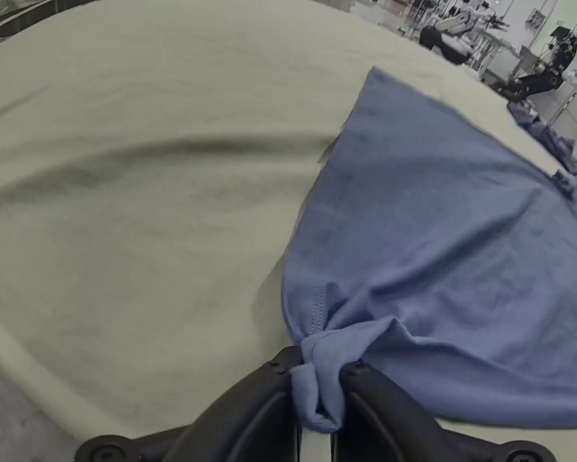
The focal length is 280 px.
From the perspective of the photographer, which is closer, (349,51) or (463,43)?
(349,51)

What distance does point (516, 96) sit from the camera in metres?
1.732

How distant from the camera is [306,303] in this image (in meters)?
0.130

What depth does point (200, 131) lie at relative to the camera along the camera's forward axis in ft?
0.639

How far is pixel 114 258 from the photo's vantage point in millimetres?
131

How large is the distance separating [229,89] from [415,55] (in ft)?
2.092

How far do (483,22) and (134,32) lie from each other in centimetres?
427.4

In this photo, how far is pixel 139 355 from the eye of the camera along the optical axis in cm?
10.8

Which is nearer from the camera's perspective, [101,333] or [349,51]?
[101,333]

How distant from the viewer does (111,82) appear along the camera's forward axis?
21.8 cm

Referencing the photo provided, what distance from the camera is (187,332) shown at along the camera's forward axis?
0.396ft

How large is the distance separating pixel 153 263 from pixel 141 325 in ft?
0.108

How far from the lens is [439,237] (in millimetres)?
174

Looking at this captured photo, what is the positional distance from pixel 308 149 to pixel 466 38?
4.698 m

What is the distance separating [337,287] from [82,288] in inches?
5.20

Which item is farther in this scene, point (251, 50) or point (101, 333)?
point (251, 50)

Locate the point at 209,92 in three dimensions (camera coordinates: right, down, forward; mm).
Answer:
(-76, -128, 235)

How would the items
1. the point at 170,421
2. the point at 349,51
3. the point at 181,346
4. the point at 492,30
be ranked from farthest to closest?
the point at 492,30, the point at 349,51, the point at 181,346, the point at 170,421

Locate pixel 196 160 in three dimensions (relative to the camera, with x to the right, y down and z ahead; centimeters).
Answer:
(-6.4, -4.7, 18.0)

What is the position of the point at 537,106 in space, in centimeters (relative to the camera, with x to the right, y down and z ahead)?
(338.5, -175.8, 253.4)

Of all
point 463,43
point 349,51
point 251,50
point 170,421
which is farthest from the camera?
point 463,43

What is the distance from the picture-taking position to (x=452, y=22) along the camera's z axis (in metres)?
2.655

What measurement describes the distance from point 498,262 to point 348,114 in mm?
203
